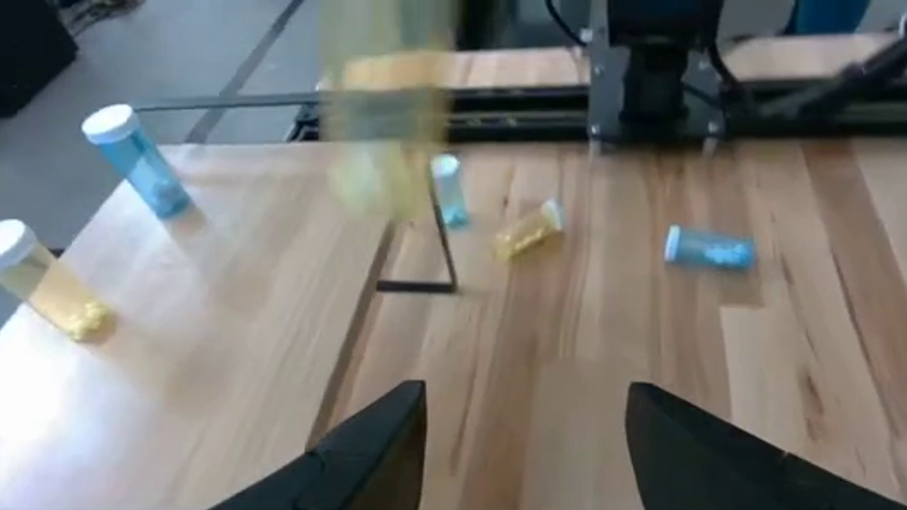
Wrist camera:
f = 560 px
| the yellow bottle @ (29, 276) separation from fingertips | 25.7 centimeters |
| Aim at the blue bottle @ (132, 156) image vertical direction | up |
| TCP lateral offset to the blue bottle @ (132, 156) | left 20.6 centimeters |
